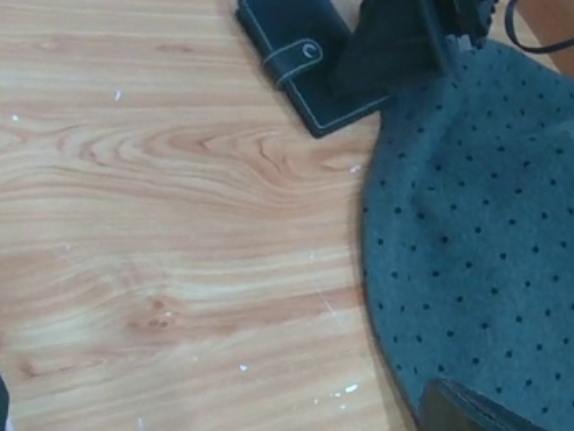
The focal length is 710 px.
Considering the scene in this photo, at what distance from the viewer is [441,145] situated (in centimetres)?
49.8

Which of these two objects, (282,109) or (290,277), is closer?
(290,277)

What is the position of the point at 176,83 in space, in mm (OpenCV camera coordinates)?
(-69, -81, 446)

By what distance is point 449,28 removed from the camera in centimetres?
44.1

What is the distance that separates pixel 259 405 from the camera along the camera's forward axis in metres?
0.380

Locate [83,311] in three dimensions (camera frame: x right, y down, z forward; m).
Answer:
(-0.105, 0.049, 0.352)

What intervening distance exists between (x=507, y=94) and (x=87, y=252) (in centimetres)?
35.6

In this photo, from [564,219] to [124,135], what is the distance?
28.3 cm

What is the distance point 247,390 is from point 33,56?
223mm

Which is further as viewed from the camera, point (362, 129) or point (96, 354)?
point (362, 129)

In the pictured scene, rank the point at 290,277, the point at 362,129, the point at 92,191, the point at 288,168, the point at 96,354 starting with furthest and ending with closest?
1. the point at 362,129
2. the point at 288,168
3. the point at 290,277
4. the point at 92,191
5. the point at 96,354

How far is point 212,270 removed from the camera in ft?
1.316

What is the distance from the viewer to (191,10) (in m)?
0.477

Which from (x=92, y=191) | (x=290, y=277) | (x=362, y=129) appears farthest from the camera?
(x=362, y=129)

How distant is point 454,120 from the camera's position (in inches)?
20.17

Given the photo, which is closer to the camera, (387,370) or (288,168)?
(387,370)

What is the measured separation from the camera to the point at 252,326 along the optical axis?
1.307 feet

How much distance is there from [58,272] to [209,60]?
183mm

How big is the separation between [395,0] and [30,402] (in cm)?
30.7

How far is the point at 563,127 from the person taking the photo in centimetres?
53.0

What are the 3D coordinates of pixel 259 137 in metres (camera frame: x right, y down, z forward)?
(-0.019, -0.049, 0.460)

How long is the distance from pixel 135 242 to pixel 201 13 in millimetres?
177

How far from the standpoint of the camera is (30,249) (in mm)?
353
